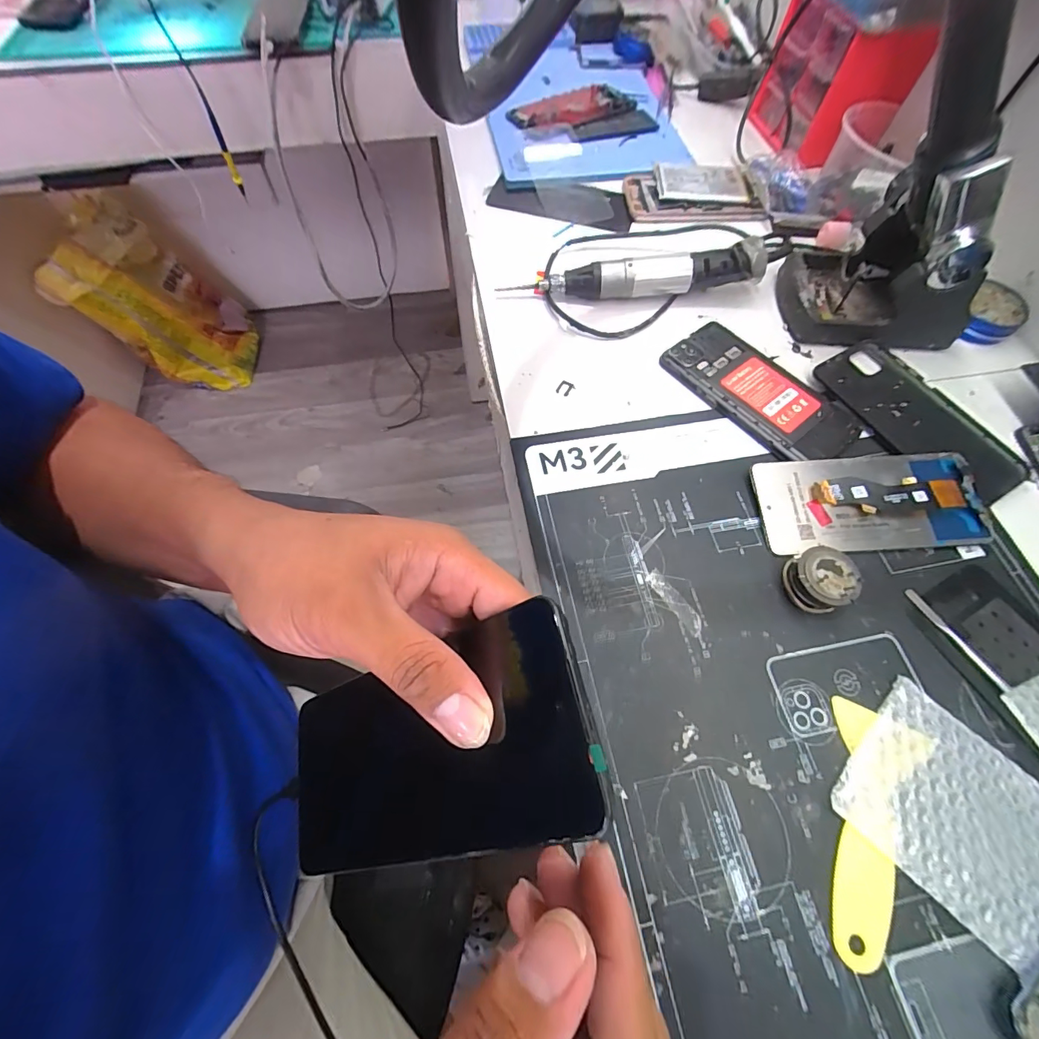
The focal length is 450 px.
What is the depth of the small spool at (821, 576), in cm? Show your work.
Edge pixels: (781, 579), (862, 580)
Actual span parallel to the image plane: about 5.3 cm
Apparent span = sqrt((862 - 781)^2 + (580 - 579)^2) = 81 px
Distance from the camera = focal length * actual span / apparent span = 450 * 5.3 / 81 = 29.4 cm
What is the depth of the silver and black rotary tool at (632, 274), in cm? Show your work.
Edge pixels: (496, 293), (767, 251)
Actual span parallel to the image plane: about 24.6 cm
Apparent span = sqrt((767 - 496)^2 + (293 - 251)^2) = 274 px
Distance from the camera = focal length * actual span / apparent span = 450 * 24.6 / 274 = 40.4 cm
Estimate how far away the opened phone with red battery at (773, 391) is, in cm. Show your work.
Edge pixels: (678, 341), (844, 454)
Actual span parallel to the image plane: about 16.5 cm
Apparent span = sqrt((844 - 678)^2 + (454 - 341)^2) = 201 px
Distance from the camera = focal length * actual span / apparent span = 450 * 16.5 / 201 = 36.9 cm
